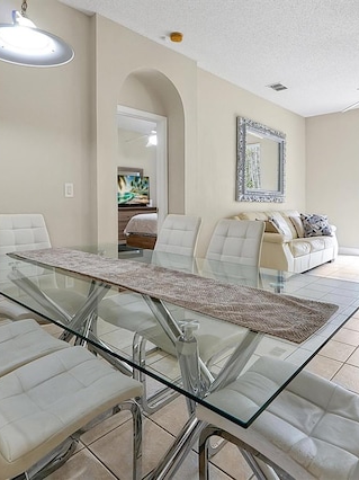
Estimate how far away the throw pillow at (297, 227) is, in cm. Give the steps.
Opposite edges: (293, 215), (300, 237)
True size ~ 38.4 cm
Size in pixels = sqrt((300 - 293)**2 + (237 - 215)**2) = 23 px
Focal length ~ 340 px
Depth = focal length * true size / size in pixels = 340 * 38.4 / 23 = 567.7 cm
